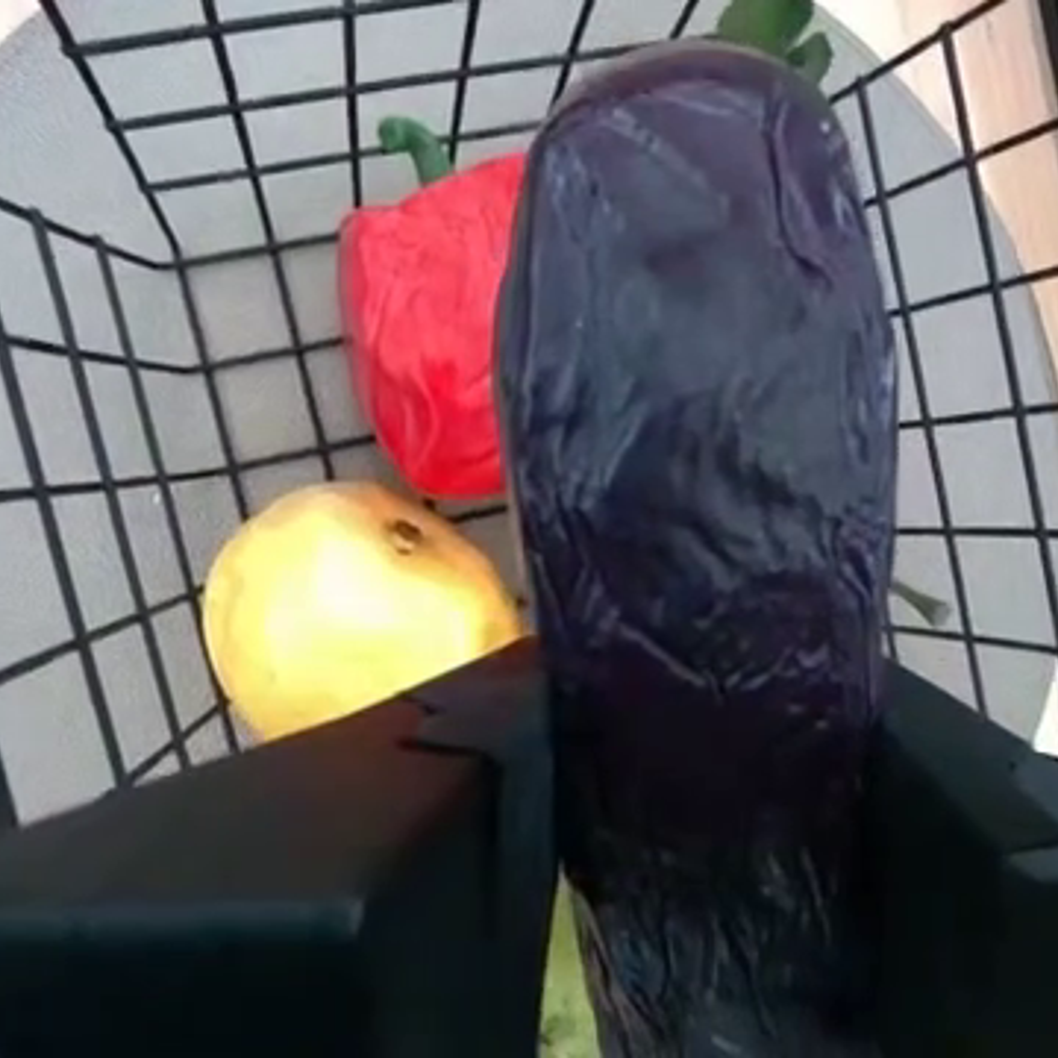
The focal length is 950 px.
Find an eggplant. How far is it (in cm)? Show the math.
Pixel: (703, 504)
Edge pixels: (524, 548), (894, 548)
Apparent span = 894 - 524 = 370 px
Real span: about 3.3 cm
Distance from the camera = focal length * real span / apparent span = 950 * 3.3 / 370 = 8.5 cm
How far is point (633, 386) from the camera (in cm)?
7.8
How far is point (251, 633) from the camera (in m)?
0.209
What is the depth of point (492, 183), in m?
0.212
